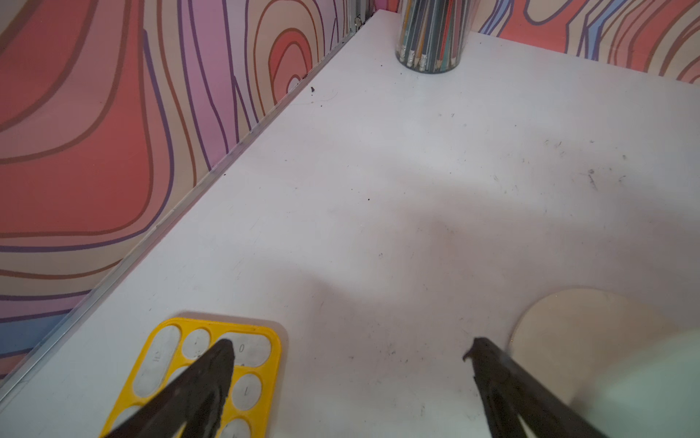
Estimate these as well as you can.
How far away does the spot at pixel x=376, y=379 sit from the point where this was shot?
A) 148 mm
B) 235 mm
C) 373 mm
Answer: A) 148 mm
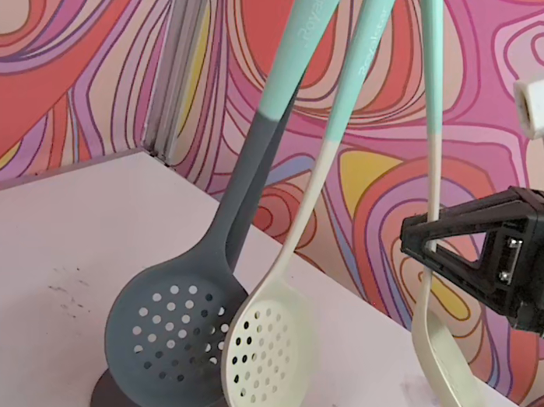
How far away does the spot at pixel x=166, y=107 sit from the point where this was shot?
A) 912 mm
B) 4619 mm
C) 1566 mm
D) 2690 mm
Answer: A) 912 mm
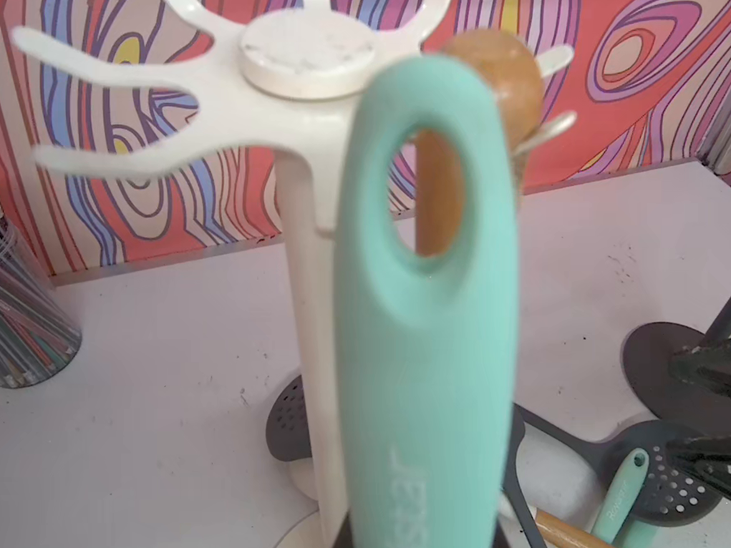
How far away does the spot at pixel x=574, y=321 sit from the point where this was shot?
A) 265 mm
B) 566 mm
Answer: B) 566 mm
